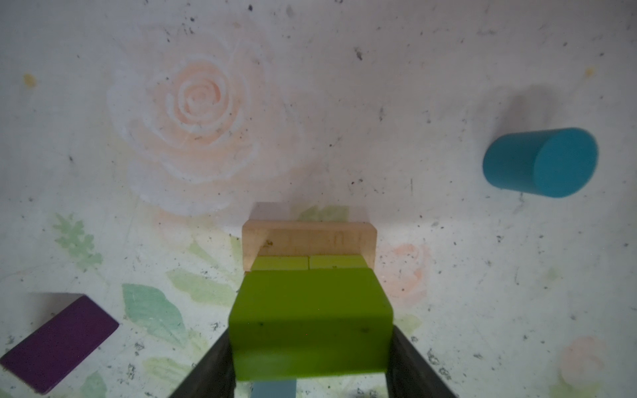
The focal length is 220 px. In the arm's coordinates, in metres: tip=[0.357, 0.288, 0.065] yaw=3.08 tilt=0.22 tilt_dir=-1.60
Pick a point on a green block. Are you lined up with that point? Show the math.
Green block: at (319, 261)
Where the gripper would land: (309, 338)
Error right in the picture ≈ 0.005 m
Error up in the picture ≈ 0.020 m
Picture right, in the arm's axes = (cos(yaw), sin(yaw)) = (cos(3.08), sin(3.08)) = (-0.998, 0.062)
Picture up, in the arm's axes = (-sin(yaw), cos(yaw)) = (-0.062, -0.998)
Move = error right × picture right + error up × picture up = 0.005 × (-0.998, 0.062) + 0.020 × (-0.062, -0.998) = (-0.006, -0.020) m
Goal = tip + move = (0.357, 0.288) + (-0.006, -0.020) = (0.351, 0.268) m
Length of the move = √((-0.006)² + (-0.020)²) = 0.021 m
Lined up (within 0.02 m)? 0.021 ≥ 0.02, so no
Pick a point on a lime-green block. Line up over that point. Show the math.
Lime-green block: at (310, 322)
Where the gripper would land: (309, 338)
Error right in the picture ≈ 0.001 m
Error up in the picture ≈ 0.016 m
Picture right, in the arm's axes = (cos(yaw), sin(yaw)) = (cos(3.08), sin(3.08)) = (-0.998, 0.062)
Picture up, in the arm's axes = (-sin(yaw), cos(yaw)) = (-0.062, -0.998)
Move = error right × picture right + error up × picture up = 0.001 × (-0.998, 0.062) + 0.016 × (-0.062, -0.998) = (-0.002, -0.016) m
Goal = tip + move = (0.357, 0.288) + (-0.002, -0.016) = (0.355, 0.272) m
Length of the move = √((-0.002)² + (-0.016)²) = 0.016 m
Already lined up (within 0.02 m)? 0.016 < 0.02, so yes
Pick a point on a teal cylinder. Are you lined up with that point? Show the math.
Teal cylinder: at (545, 162)
Where the gripper would land: (309, 338)
Error right in the picture ≈ 0.107 m
Error up in the picture ≈ 0.068 m
Picture right, in the arm's axes = (cos(yaw), sin(yaw)) = (cos(3.08), sin(3.08)) = (-0.998, 0.062)
Picture up, in the arm's axes = (-sin(yaw), cos(yaw)) = (-0.062, -0.998)
Move = error right × picture right + error up × picture up = 0.107 × (-0.998, 0.062) + 0.068 × (-0.062, -0.998) = (-0.111, -0.061) m
Goal = tip + move = (0.357, 0.288) + (-0.111, -0.061) = (0.246, 0.227) m
Length of the move = √((-0.111)² + (-0.061)²) = 0.127 m
Lined up (within 0.02 m)? 0.127 ≥ 0.02, so no
